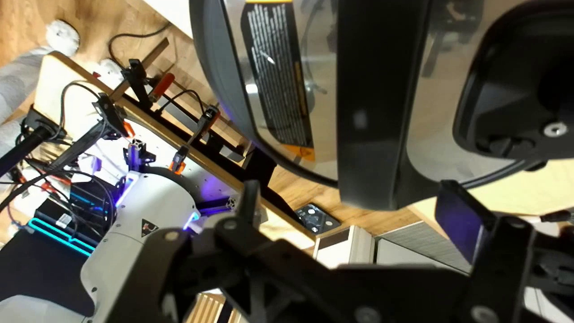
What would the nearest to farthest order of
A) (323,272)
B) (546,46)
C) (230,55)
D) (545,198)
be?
(323,272)
(546,46)
(230,55)
(545,198)

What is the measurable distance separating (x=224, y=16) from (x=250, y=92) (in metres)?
0.051

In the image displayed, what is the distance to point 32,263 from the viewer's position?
0.890 metres

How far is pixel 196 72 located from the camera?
159.6cm

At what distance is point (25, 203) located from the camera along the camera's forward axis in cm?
97.7

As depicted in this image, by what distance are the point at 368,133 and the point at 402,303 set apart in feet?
0.417

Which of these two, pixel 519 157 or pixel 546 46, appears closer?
pixel 546 46

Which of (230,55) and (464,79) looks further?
(230,55)

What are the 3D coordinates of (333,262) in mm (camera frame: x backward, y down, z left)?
(-2173, 663, -295)

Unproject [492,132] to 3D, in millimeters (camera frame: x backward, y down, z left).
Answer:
(-183, -17, -113)

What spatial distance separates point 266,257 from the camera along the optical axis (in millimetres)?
91

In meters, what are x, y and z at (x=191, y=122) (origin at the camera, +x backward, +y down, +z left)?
(-1.611, -0.195, 0.478)

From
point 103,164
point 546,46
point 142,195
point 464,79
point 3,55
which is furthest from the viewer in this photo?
point 3,55

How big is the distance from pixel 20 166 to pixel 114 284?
506mm

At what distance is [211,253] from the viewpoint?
11.0 centimetres

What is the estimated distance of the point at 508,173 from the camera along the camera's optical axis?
22.5cm

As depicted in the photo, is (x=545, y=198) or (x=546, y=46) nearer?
(x=546, y=46)

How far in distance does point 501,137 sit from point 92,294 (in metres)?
0.661

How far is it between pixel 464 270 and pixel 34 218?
7.754ft

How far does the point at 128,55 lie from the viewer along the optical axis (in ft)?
5.329

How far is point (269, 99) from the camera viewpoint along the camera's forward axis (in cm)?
22.3

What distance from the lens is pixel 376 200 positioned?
243 millimetres

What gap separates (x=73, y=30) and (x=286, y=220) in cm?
151.6
